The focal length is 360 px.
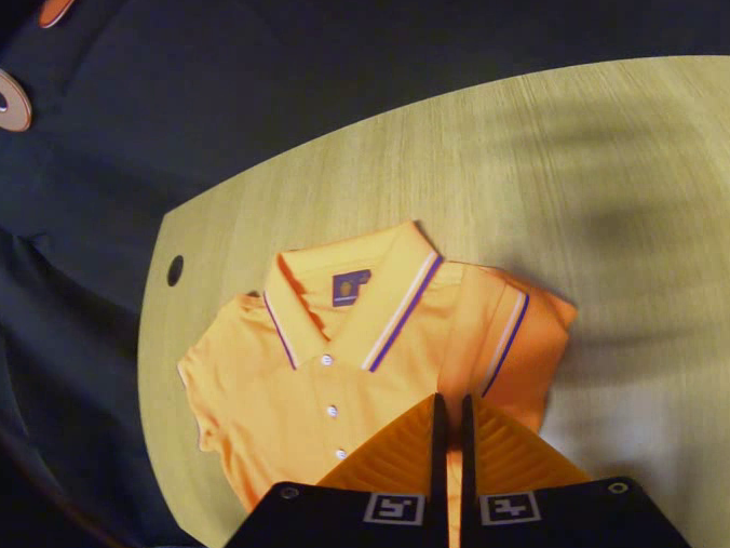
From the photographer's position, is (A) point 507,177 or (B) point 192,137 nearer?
(A) point 507,177

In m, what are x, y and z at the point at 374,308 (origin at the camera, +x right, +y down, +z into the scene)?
(0.006, 0.029, 0.253)

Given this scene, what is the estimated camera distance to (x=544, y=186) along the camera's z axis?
219 mm

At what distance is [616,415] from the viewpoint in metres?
0.150

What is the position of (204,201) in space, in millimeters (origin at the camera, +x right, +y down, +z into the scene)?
(-262, -122, 501)

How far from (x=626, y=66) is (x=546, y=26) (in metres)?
0.098

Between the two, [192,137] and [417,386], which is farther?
[192,137]

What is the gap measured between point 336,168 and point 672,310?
329mm

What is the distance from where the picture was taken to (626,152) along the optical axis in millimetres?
186

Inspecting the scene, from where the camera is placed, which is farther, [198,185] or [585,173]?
[198,185]

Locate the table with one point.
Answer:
(703, 288)

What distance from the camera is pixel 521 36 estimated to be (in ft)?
0.650

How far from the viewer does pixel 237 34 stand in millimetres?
209

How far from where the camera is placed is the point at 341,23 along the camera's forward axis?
0.673 ft

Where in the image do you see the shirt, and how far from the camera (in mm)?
(314,363), 274 mm

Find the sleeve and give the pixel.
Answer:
[509, 342]

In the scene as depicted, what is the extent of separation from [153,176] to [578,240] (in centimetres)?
56.2

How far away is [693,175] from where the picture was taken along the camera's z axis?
15.1 cm

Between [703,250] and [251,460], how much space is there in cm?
43.3

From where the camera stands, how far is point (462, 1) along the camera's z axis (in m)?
0.172
